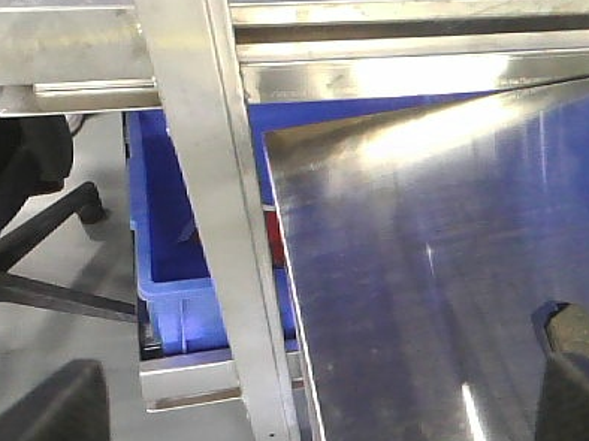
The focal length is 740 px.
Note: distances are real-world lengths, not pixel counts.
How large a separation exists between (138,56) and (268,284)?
0.264 m

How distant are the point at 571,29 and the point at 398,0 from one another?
172mm

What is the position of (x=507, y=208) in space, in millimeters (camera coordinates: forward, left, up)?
(551, -161, 9)

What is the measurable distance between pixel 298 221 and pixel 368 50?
0.501 ft

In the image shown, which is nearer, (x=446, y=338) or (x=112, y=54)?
(x=446, y=338)

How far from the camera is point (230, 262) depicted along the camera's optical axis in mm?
721

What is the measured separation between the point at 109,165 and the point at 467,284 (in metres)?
1.415

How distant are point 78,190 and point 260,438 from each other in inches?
31.08

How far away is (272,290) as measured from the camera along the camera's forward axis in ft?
2.464

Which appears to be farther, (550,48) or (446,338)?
(550,48)

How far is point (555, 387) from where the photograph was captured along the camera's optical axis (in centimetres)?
10.8

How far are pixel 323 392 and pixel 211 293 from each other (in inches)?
16.42

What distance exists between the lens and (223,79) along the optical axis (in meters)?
0.569

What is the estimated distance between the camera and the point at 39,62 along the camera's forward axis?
0.588m

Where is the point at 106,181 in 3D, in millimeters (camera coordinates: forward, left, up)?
(1761, 438, 92)

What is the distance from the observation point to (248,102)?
60.3 cm

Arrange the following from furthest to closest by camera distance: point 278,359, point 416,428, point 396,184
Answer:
point 278,359 > point 396,184 > point 416,428

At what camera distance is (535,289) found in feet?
1.641

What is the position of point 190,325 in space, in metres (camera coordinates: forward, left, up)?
(0.926, 0.128, -0.130)

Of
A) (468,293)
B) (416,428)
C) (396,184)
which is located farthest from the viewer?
(396,184)

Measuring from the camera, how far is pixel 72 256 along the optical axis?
163.5 centimetres

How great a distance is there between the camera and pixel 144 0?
0.503m

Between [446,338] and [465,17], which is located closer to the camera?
[446,338]
